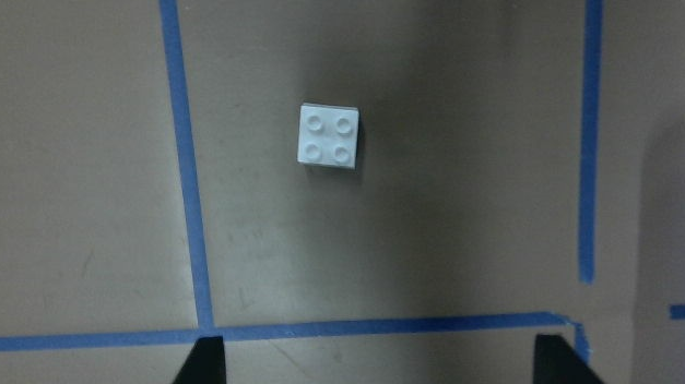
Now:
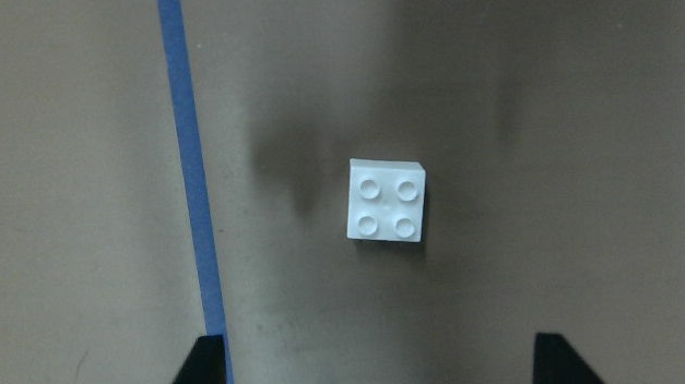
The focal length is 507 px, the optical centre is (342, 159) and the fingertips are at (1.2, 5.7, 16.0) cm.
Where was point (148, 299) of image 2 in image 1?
[142, 210]
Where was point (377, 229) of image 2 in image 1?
[320, 155]
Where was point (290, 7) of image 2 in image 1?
out of view
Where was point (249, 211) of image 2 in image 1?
[223, 141]
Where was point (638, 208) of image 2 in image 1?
[529, 153]
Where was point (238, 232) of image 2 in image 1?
[215, 158]
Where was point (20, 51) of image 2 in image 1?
[45, 6]
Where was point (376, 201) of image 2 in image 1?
[320, 133]
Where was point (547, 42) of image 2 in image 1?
[457, 16]
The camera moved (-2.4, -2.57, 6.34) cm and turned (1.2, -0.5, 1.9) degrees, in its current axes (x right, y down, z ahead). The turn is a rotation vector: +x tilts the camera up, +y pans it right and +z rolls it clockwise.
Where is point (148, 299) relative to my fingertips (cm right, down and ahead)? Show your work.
Match in image 1: (142, 210)
Lens distortion: small
Without the rotation = (142, 210) rotated by (-1.2, 0.5, -1.9) degrees = (149, 227)
Disparity in y = 227 - 299 = -72 px
Pixels from centre = 227 - 159 = 68 px
Depth = (focal length * move down - pixels from centre * move ahead) / disparity = (507 * (-2.57) - 68 * 6.34) / (-72) = (-1302.99 - 431.12) / (-72) = -1734.11 / (-72) = 24.1 cm
Right of the camera = (x - centre x) * depth / focal length = (148 - 342) * 24.1 / 507 = -9.2 cm
Down from the camera = (y - centre y) * depth / focal length = (299 - 159) * 24.1 / 507 = 6.7 cm
Offset = (right, down, depth) - fingertips = (-9.2, 6.7, 24.1) - (1.2, 5.7, 16.0) = (-10.4, 1.0, 8.1) cm
Between the fingers? no
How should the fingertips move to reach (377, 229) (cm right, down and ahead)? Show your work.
Match in image 1: (320, 155)
Lens distortion: small
Without the rotation = (320, 155) rotated by (-1.2, 0.5, -1.9) degrees = (324, 166)
Disparity in y = 166 - 229 = -63 px
Pixels from centre = 166 - 159 = 7 px
Depth = (focal length * move down - pixels from centre * move ahead) / disparity = (507 * (-2.57) - 7 * 6.34) / (-63) = (-1302.99 - 44.38) / (-63) = -1347.37 / (-63) = 21.4 cm
Right of the camera = (x - centre x) * depth / focal length = (377 - 342) * 21.4 / 507 = 1.5 cm
Down from the camera = (y - centre y) * depth / focal length = (229 - 159) * 21.4 / 507 = 3.0 cm
Offset = (right, down, depth) - fingertips = (1.5, 3.0, 21.4) - (1.2, 5.7, 16.0) = (0.3, -2.7, 5.4) cm
Between the fingers? no
